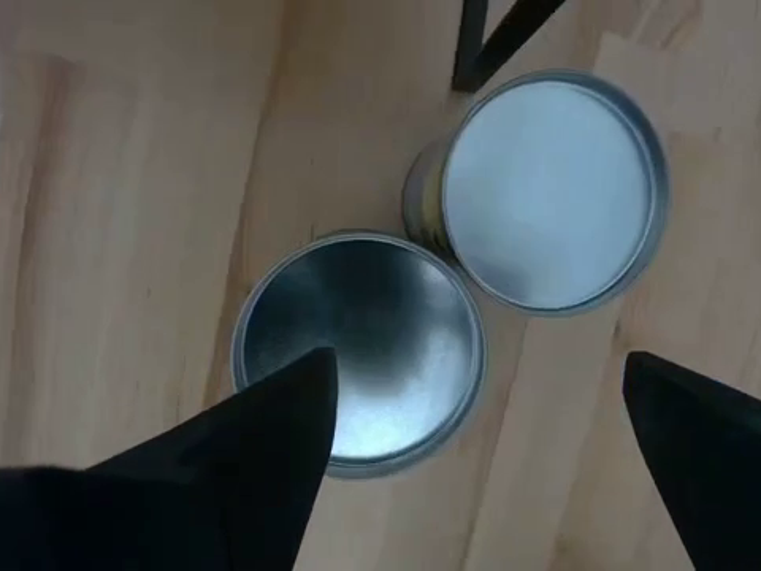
what's the in-plane offset to the can @ (535,189) from the tool tip's line
No need to be exact. Answer in a sentence. Translate 0.01 m right and 0.03 m up.
how far in front of the tool tip is the can @ (535,189), along the approach
No need to be exact. Tell me briefly. Close to 0.05 m.
